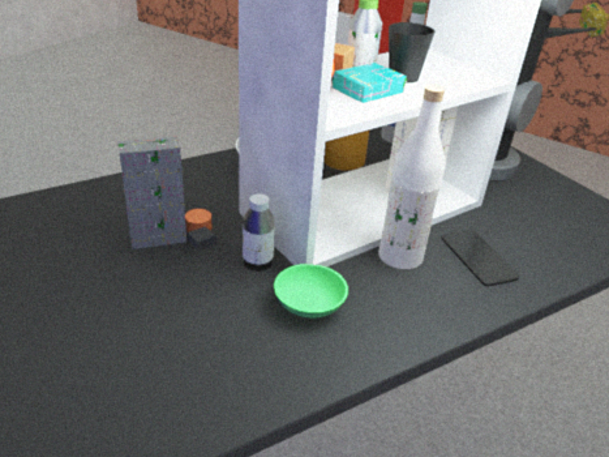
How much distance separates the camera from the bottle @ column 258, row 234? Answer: ~0.910 m
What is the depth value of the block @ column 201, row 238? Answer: ~0.985 m
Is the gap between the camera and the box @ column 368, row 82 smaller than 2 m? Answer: yes
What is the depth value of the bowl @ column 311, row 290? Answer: ~0.916 m
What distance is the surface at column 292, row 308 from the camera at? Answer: ~0.841 m
